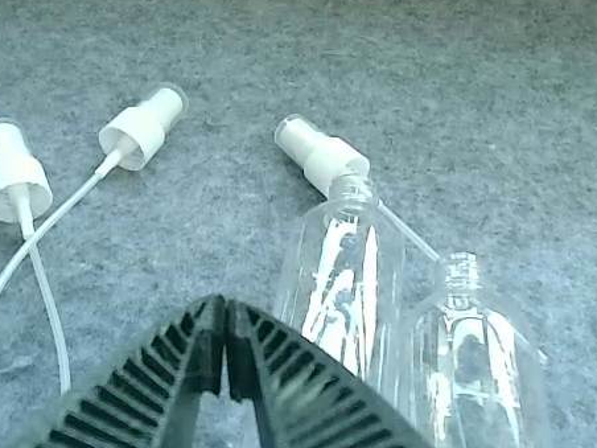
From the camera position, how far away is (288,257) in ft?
0.755

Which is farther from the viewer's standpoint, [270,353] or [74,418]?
[270,353]

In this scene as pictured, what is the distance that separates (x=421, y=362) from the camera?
18.7 cm

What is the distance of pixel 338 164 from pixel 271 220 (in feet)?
0.117

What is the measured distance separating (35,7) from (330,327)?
25.9 cm

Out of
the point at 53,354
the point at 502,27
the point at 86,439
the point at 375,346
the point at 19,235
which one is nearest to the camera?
the point at 86,439

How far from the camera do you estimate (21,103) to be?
0.273 m

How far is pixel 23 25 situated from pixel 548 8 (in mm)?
308

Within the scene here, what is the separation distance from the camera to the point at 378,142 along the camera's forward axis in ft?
0.918

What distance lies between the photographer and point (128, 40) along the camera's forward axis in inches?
12.27

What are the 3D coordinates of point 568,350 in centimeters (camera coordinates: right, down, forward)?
(9.6, 4.5, 22.1)

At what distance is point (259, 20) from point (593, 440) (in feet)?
0.842

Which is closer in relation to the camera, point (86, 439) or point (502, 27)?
point (86, 439)

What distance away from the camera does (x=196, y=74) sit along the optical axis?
299 millimetres

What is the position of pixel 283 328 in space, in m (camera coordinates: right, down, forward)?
(-0.003, 0.020, 0.118)

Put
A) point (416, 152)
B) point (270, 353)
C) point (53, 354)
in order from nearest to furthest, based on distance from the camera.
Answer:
1. point (270, 353)
2. point (53, 354)
3. point (416, 152)

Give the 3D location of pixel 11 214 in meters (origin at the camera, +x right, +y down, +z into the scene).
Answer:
(-0.110, -0.003, 0.224)

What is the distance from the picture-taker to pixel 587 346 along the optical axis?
22.2 centimetres

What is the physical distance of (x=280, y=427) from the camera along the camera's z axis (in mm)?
92

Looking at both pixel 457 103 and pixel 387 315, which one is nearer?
pixel 387 315

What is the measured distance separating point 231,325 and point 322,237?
93mm

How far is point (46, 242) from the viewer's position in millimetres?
226

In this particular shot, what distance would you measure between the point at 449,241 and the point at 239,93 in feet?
0.409
